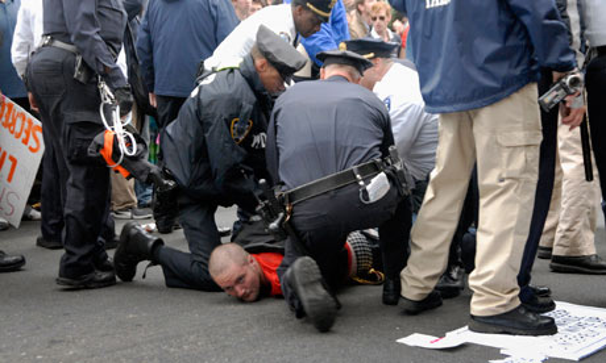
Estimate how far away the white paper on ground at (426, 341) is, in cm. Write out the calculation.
Opposite edges: (398, 338), (462, 345)
Physical size: about 23.7 cm
Apparent size = sqrt((462 - 398)^2 + (345 - 338)^2) = 64 px
Focal length: about 840 px
Distance = focal length * physical size / apparent size = 840 * 23.7 / 64 = 311.1 cm
